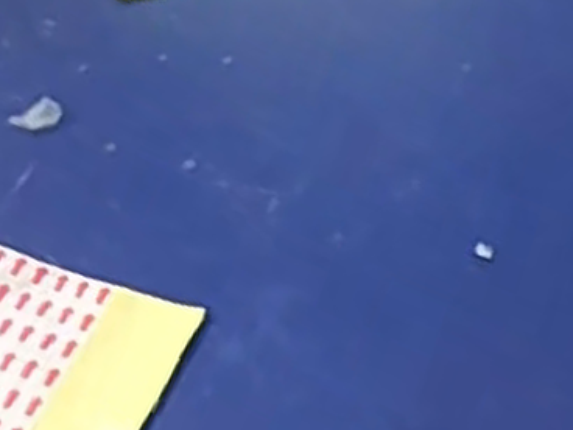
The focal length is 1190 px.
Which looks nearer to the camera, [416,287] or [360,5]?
[416,287]

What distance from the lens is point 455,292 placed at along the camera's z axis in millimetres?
425

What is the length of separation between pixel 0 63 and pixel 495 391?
267mm

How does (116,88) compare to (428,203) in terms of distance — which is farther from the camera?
(116,88)

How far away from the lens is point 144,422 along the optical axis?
0.41 m

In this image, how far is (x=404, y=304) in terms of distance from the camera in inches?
16.72

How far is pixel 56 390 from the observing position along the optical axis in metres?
0.42

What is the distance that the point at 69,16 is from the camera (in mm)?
539

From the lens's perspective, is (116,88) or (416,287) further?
(116,88)

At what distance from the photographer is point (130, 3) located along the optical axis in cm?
54.1

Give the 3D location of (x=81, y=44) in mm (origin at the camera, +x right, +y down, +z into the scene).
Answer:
(-91, -76, 535)

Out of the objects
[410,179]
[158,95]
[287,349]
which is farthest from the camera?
[158,95]

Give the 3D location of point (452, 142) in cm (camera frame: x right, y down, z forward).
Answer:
(6.6, -2.9, 46.9)

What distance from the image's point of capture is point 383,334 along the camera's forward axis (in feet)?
1.37

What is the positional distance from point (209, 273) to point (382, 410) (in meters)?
0.09

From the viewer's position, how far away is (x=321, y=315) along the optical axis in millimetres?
427

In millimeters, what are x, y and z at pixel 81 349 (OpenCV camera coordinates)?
(-73, 48, 433)

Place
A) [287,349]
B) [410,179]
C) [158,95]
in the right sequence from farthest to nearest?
[158,95]
[410,179]
[287,349]

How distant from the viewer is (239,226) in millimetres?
455

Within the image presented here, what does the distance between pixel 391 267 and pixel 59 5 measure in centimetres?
21.0

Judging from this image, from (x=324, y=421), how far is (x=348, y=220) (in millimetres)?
87

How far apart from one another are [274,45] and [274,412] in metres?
0.18

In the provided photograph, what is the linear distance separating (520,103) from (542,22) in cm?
5.0
